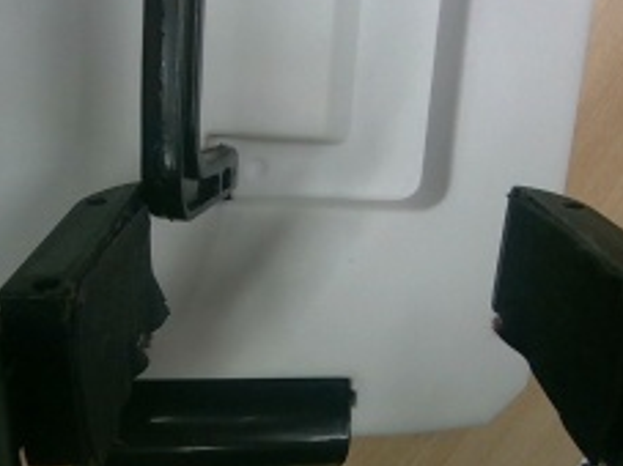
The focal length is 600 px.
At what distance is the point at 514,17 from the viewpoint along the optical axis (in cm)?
14.1

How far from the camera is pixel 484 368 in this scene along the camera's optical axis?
0.159 meters

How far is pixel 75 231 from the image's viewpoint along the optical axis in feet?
0.274

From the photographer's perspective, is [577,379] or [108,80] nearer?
[577,379]

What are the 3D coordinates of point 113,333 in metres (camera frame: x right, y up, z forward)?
(-0.028, -0.014, 0.083)

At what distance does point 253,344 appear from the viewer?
14.7 cm

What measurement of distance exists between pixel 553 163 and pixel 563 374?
0.258ft

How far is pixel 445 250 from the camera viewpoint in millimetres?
151

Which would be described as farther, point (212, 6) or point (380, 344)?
point (380, 344)

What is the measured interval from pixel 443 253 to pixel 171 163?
8.7 centimetres

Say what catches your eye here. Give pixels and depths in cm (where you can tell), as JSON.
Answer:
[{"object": "handle", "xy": [168, 45]}, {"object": "black latch", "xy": [226, 426], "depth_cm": 14.4}]

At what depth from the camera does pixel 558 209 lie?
3.58 inches

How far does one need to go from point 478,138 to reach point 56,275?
4.20 inches

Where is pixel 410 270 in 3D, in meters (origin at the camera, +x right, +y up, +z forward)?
(0.024, -0.009, 0.150)

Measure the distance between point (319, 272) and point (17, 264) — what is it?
0.070m

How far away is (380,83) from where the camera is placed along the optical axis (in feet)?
0.462

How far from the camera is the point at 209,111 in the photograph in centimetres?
13.4
